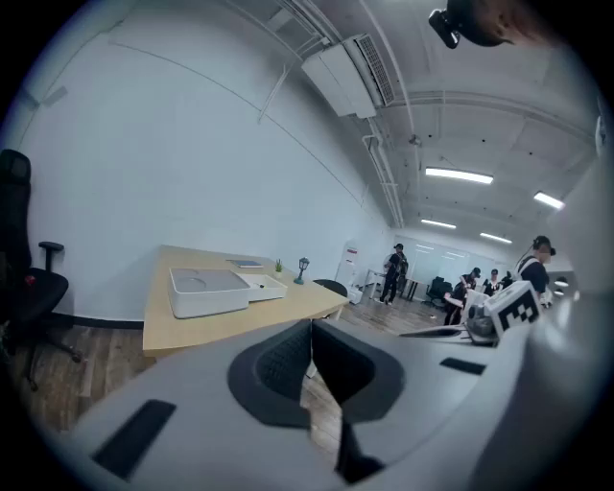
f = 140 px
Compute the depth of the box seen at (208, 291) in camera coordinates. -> 0.38 meters
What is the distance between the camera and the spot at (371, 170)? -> 3.29 meters
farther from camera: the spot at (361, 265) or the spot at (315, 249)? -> The spot at (361, 265)
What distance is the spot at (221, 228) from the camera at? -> 1.14 meters
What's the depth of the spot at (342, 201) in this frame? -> 2.53 meters
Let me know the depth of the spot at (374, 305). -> 3.40 meters
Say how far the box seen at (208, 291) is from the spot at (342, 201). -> 2.52 meters
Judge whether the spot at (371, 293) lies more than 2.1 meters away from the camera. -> Yes
